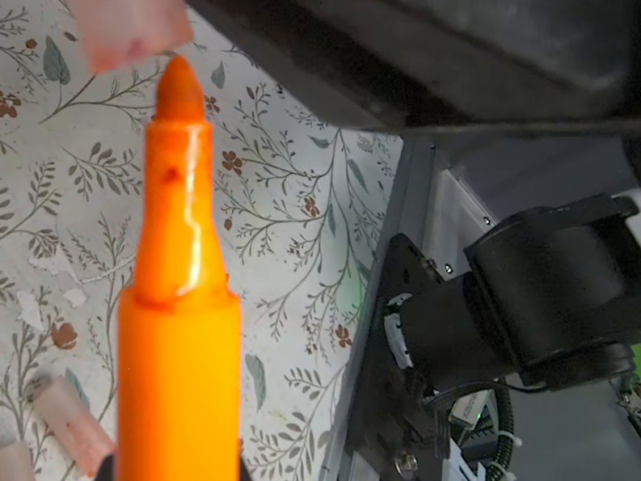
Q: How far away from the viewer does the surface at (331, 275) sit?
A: around 40.4 cm
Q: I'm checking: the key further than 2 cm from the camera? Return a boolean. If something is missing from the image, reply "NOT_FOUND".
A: NOT_FOUND
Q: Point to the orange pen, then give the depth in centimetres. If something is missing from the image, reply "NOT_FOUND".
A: (176, 360), 6.1 cm
